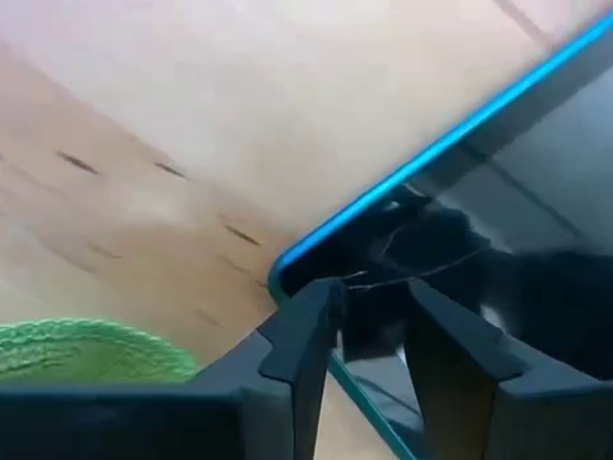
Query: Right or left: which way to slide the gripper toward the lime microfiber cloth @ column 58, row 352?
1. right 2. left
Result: 2.
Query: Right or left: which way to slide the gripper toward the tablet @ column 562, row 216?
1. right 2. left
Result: 1.
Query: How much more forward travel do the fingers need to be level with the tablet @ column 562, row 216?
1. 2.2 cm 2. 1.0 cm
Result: 2.
